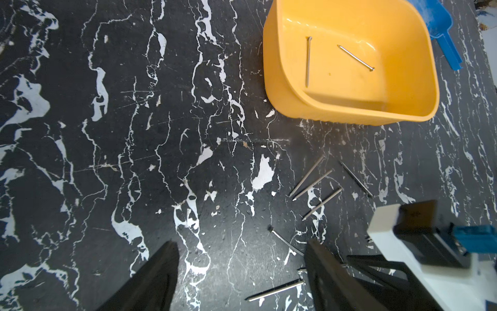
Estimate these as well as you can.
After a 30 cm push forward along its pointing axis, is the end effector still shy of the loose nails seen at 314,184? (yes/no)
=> no
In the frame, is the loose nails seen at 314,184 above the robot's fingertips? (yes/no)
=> yes
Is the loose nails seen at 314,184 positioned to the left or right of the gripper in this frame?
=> right
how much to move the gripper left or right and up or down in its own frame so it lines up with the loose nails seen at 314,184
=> right by 9.3 cm / down by 5.0 cm
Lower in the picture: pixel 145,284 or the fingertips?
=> pixel 145,284
